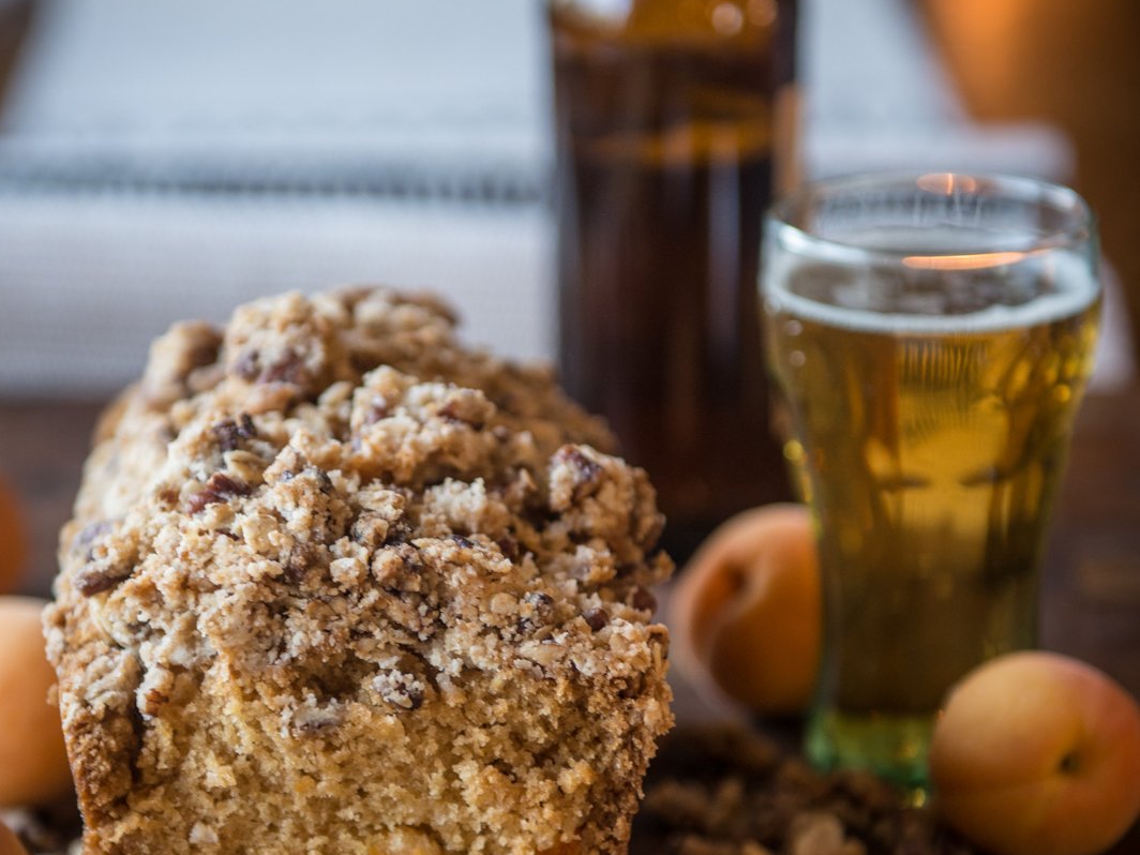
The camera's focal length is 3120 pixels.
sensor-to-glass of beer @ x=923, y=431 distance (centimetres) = 63.5
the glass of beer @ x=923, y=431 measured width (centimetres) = 6.0
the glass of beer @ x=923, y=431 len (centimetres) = 12.6
